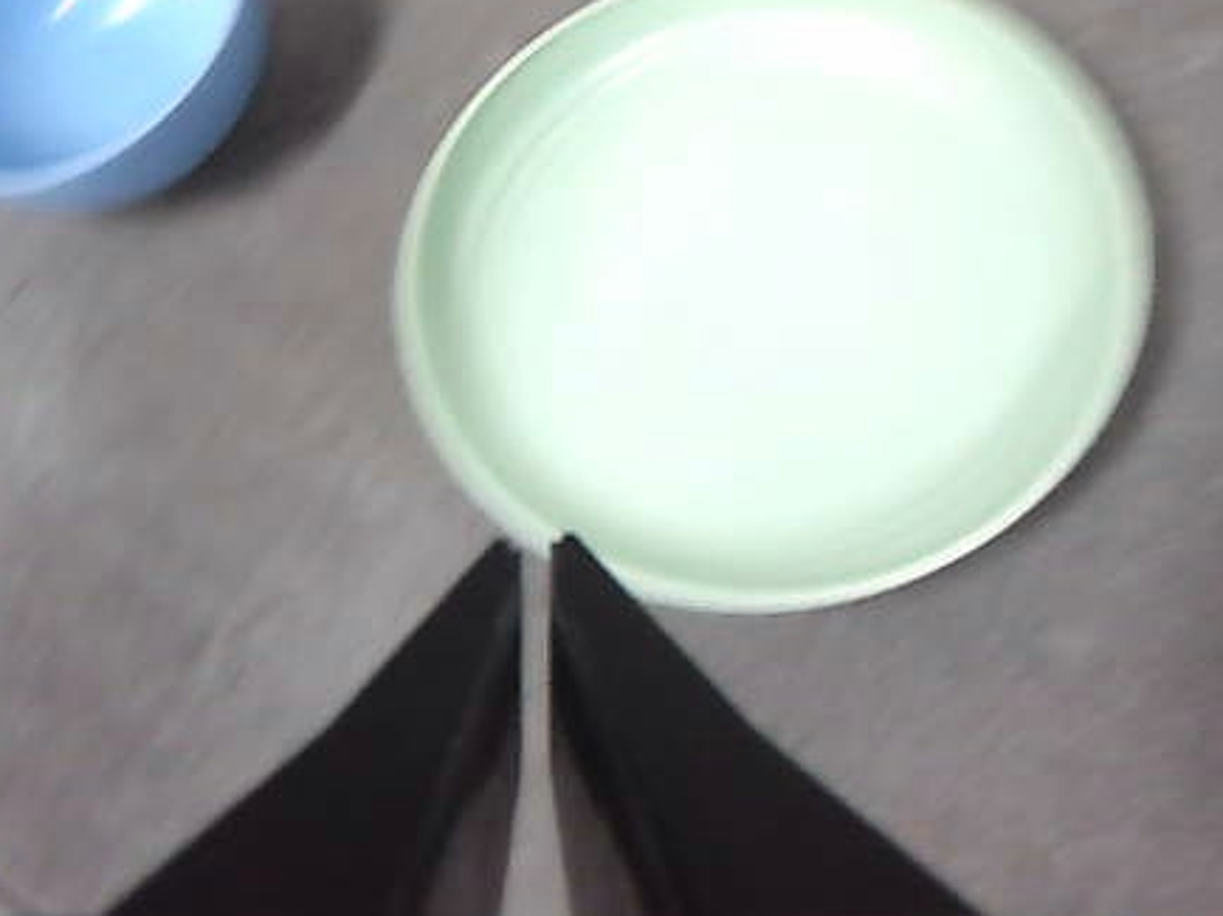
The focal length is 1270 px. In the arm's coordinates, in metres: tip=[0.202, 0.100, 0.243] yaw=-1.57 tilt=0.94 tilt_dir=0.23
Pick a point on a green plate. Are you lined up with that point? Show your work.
Green plate: pixel (776, 274)
Where the gripper would land if it went straight down: (804, 851)
Error right in the image ≈ 0.009 m, after correcting for the viewing angle (in raw pixels, the point is left of the landing spot)
Error up in the image ≈ 0.151 m
Image right, in the arm's axes = (cos(yaw), sin(yaw)) = (cos(-1.57), sin(-1.57)) = (0.001, -1.000)
Image up, in the arm's axes = (-sin(yaw), cos(yaw)) = (1.000, 0.001)
Move = error right × image right + error up × image up = 0.009 × (0.001, -1.000) + 0.151 × (1.000, 0.001) = (0.151, -0.009) m
Goal = tip + move = (0.202, 0.100) + (0.151, -0.009) = (0.353, 0.091) m
Distance to move = √(0.151² + (-0.009)²) = 0.151 m
Lined up (within 0.02 m)? 0.151 ≥ 0.02, so no
